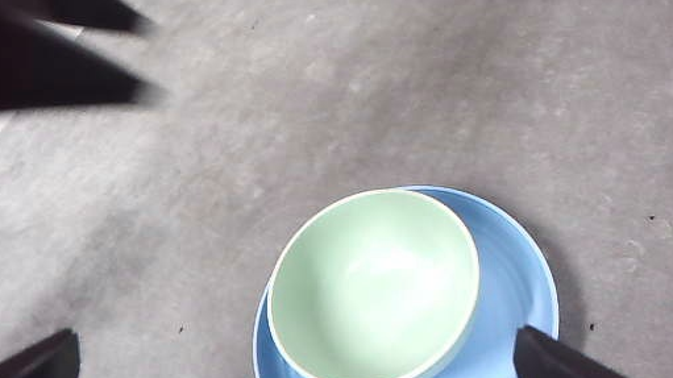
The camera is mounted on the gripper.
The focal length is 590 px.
From the fingertips, the distance to the bowl at (372, 291) comes to 30 cm.
